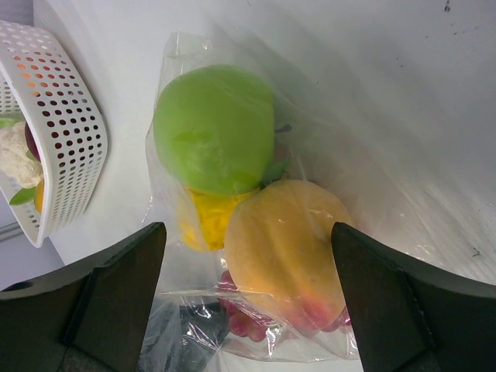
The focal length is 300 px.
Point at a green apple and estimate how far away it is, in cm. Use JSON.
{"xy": [214, 116], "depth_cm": 16.0}
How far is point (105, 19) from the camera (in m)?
0.31
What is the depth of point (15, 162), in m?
0.46
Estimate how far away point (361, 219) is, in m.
0.20
